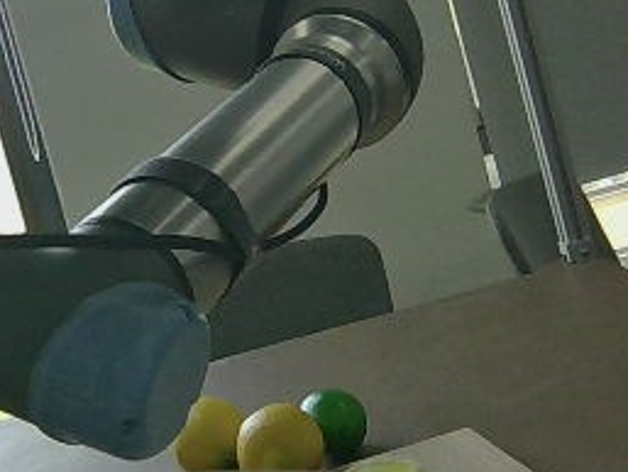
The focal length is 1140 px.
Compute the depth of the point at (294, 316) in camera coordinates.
188.7 cm
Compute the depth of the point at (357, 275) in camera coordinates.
191.1 cm
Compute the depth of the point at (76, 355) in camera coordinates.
42.2 cm
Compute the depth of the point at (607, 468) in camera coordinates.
77.4 cm
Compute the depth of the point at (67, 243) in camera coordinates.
44.6 cm
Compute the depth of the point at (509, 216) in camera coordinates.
186.2 cm
